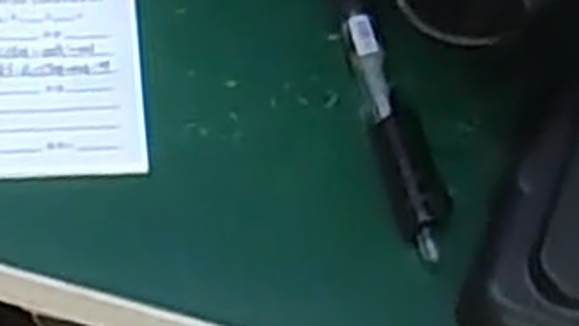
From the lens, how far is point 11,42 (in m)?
0.40

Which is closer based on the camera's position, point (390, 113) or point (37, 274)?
point (37, 274)

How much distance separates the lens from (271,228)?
37.1 centimetres

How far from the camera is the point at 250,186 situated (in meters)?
0.38

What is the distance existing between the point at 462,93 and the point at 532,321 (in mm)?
91

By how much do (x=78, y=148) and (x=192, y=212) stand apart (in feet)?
0.13

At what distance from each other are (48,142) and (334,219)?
0.09 metres

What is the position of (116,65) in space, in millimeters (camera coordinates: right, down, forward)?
(-56, -31, 397)

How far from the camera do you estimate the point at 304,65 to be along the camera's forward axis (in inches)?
16.12

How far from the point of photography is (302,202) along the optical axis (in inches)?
14.95

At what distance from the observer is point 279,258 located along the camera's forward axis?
0.36 m

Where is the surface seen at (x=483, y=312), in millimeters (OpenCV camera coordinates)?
(55, 43, 352)

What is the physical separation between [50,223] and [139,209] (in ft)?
0.09

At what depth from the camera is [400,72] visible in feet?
1.35

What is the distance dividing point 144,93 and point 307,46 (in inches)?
2.29

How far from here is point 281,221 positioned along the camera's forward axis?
1.226 ft

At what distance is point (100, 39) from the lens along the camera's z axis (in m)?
0.40

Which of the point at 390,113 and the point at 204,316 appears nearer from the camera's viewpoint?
the point at 204,316

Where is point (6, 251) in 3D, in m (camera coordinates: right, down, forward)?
(-0.082, 0.025, 0.351)

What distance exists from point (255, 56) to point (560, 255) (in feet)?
0.40
